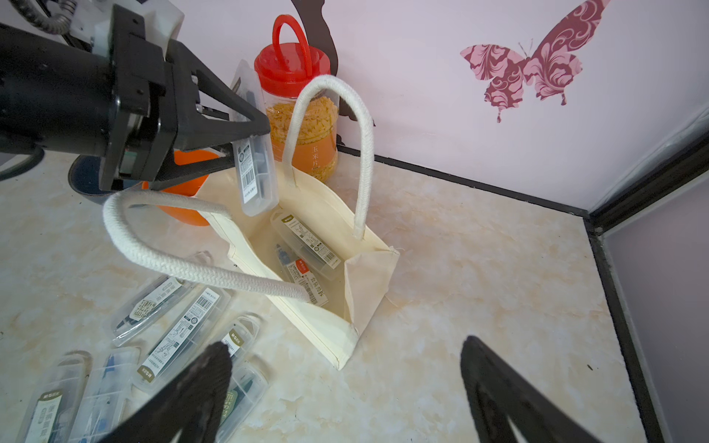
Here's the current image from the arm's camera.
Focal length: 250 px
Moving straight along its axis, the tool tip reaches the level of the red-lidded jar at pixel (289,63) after 333 mm.
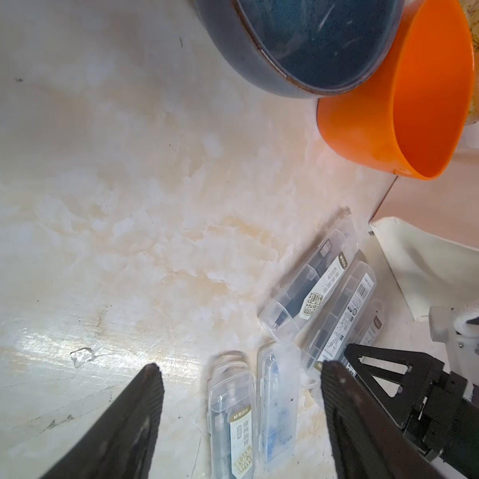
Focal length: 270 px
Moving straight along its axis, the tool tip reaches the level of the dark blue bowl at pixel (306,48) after 163 mm.
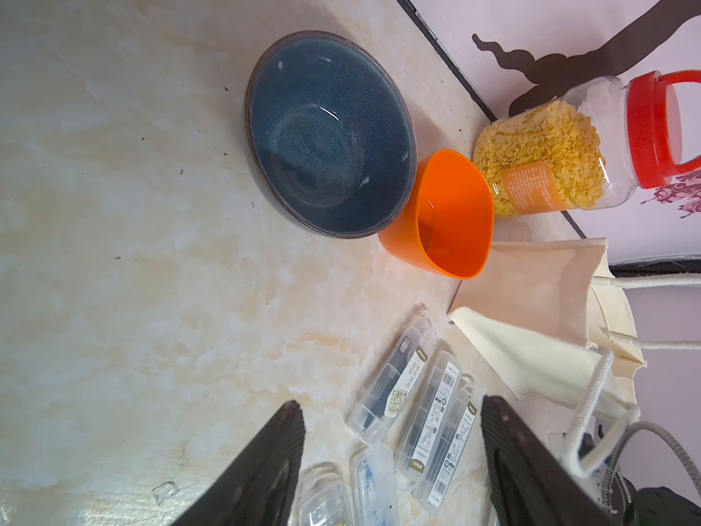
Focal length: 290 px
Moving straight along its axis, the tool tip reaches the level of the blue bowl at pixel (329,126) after 224 mm.
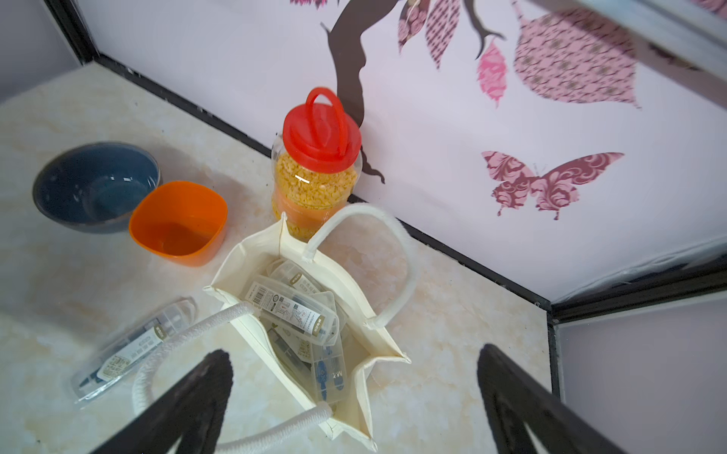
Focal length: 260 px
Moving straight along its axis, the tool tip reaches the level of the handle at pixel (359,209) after 155 mm.
